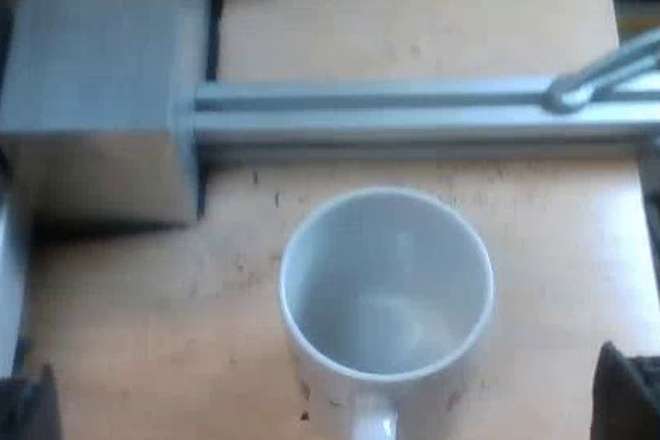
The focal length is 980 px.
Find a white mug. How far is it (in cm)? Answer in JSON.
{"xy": [388, 302], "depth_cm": 44.8}
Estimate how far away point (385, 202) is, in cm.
38.9
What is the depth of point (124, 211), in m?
0.48
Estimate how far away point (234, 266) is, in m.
0.48
